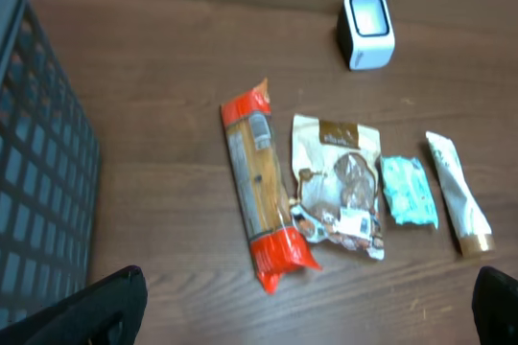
Question: Please report the left/right offset of the orange-ended long packet @ (260, 195) from the gripper. Give it in millimetres.
Answer: 59 to the left

Question: Is the gap between the fingertips and the grey plastic basket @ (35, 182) smaller than 340 mm? Return a boolean.
Answer: True

Question: Report the depth value at the small teal packet @ (409, 192). Give it in millimetres. Number only.
Answer: 490

Question: In this picture, how far from the camera is the brown snack pouch? Give it in millimetres. Number only.
Answer: 477

Question: What forward distance along the approach axis separates the fingertips from the orange-ended long packet @ (260, 195)? Give it in millimetres. Number only.
Answer: 293

